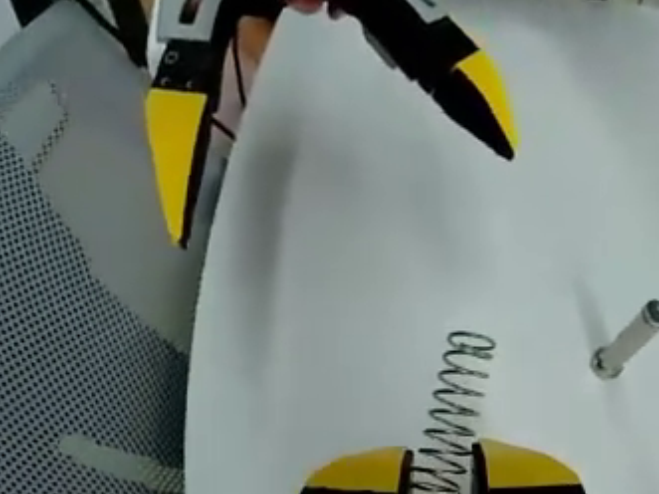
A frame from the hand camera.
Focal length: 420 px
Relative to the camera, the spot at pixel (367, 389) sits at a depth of 18 centimeters.
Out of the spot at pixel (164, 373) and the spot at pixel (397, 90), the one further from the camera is the spot at pixel (397, 90).
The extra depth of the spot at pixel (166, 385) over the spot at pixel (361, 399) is 4 centimeters.
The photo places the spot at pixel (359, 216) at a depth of 25 centimeters.
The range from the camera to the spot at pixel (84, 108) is 21 centimeters.
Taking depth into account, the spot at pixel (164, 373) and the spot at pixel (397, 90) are 26 centimeters apart.
